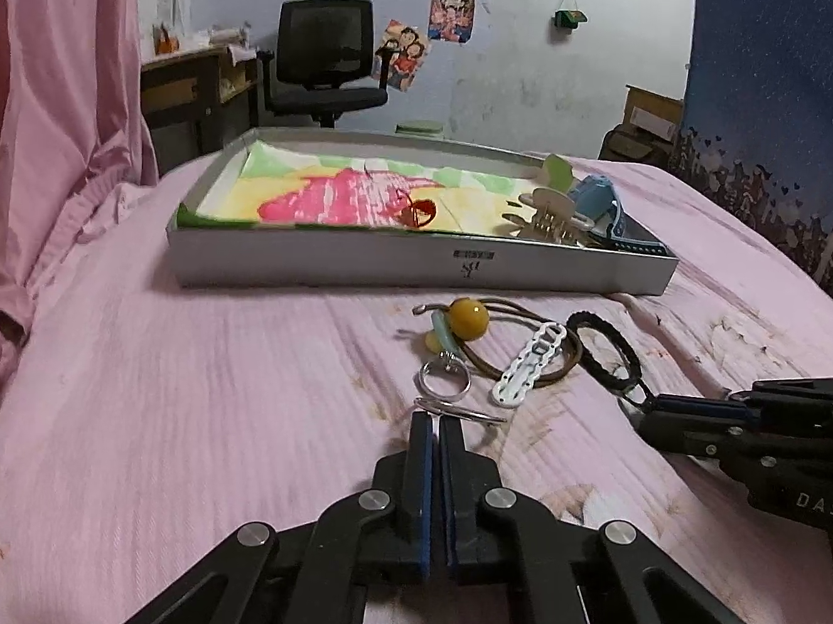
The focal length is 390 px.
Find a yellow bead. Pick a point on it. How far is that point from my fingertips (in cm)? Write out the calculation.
Where the fingertips would meet: pixel (433, 426), depth: about 13.1 cm
Yellow bead: pixel (465, 317), depth: about 16.0 cm
Forward = object depth - fingertip depth = 16.0 - 13.1 = 2.9 cm
Right of the fingertips: about 1.3 cm
Down from the fingertips: about -3.8 cm
Straight-line distance = sqrt(forward^2 + right^2 + down^2) = sqrt(2.9^2 + 1.3^2 + (-3.8)^2) = 5.0 cm
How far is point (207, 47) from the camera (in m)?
0.61
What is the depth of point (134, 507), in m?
0.08
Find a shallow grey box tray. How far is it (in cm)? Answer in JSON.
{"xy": [207, 258], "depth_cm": 16.9}
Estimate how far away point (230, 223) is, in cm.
16.2
